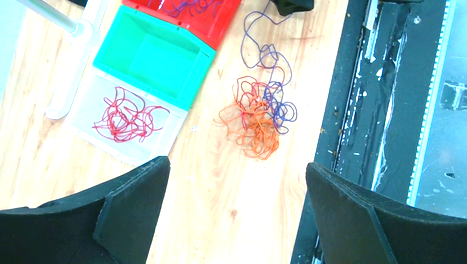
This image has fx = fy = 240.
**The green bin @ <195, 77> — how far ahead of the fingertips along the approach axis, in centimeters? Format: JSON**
{"answer_cm": 26.8}

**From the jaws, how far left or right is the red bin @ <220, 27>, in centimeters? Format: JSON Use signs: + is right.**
{"right_cm": -3.7}

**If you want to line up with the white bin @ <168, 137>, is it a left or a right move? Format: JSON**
{"answer": "left"}

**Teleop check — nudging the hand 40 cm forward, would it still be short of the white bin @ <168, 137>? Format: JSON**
{"answer": false}

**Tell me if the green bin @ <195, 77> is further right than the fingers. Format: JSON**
{"answer": false}

